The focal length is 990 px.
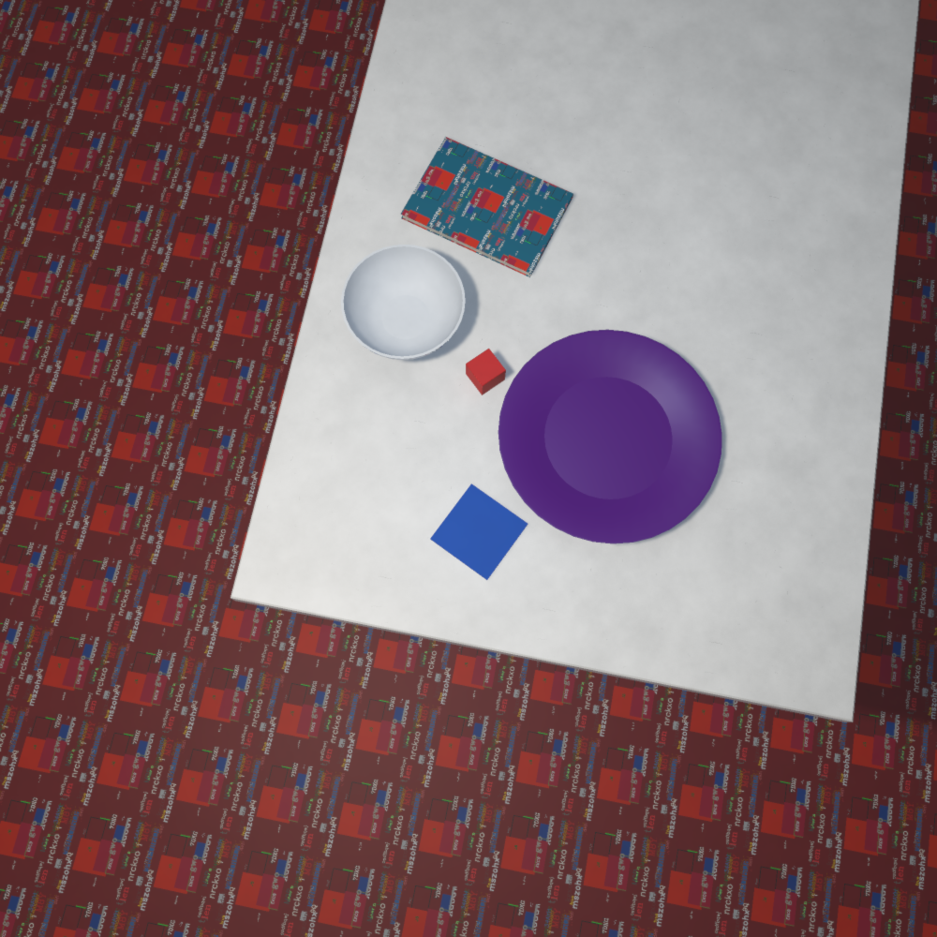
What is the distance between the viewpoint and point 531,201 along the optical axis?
1279 millimetres

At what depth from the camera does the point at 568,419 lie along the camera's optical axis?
1.211 m

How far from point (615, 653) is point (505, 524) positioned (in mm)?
196

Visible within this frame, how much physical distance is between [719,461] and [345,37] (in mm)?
1614

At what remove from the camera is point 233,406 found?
2.070 metres

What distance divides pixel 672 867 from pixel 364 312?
122.2 cm

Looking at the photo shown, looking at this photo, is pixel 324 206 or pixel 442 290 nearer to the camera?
pixel 442 290

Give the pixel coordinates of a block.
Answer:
(485,371)

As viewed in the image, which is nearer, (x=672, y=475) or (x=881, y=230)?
(x=672, y=475)

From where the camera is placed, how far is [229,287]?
2.140 m

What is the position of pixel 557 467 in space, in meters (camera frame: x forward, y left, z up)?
(1.195, -0.108, 0.002)

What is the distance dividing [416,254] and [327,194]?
106.1 cm

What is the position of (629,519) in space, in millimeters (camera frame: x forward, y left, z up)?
(1170, -190, -60)

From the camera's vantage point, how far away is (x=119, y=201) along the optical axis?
7.194 feet

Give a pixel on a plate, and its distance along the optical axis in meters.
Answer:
[610, 437], 1.205 meters

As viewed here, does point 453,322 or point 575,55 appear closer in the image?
point 453,322

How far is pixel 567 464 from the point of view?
1.196m

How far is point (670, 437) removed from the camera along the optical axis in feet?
3.954

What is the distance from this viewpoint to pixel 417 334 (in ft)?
4.065
